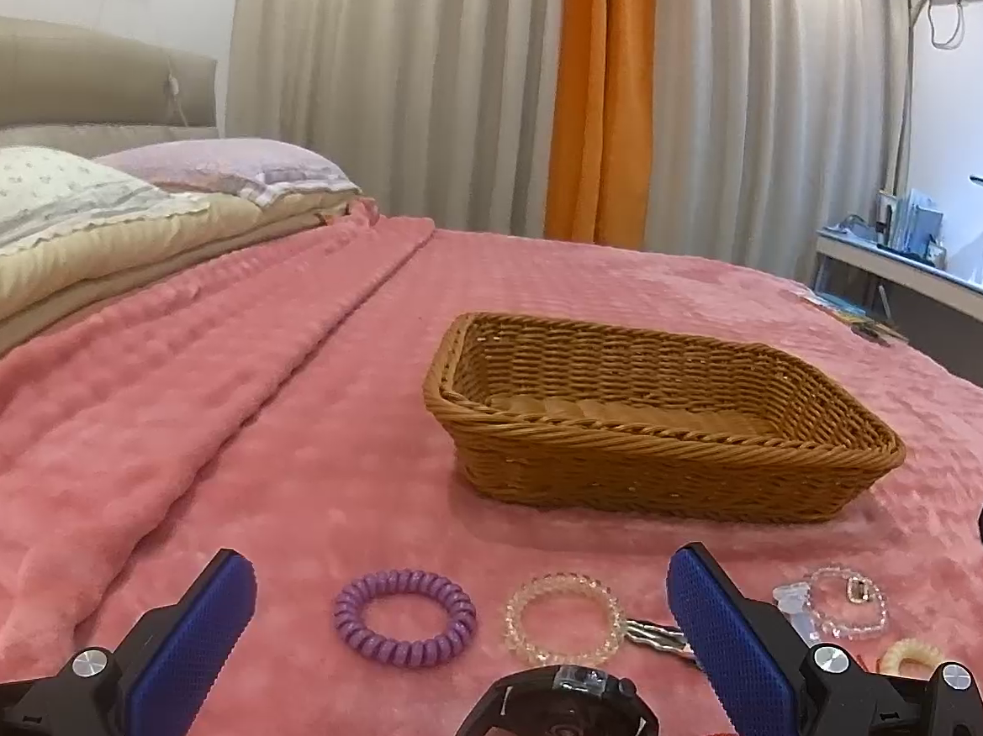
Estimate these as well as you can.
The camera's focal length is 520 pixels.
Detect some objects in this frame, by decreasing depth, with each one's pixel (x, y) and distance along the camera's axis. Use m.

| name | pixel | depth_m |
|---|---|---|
| pink pillow | [262, 171] | 0.811 |
| brown wicker basket | [536, 411] | 0.367 |
| purple coil hair tie | [349, 605] | 0.190 |
| beige coil hair tie | [516, 639] | 0.187 |
| silver hair clip | [668, 640] | 0.184 |

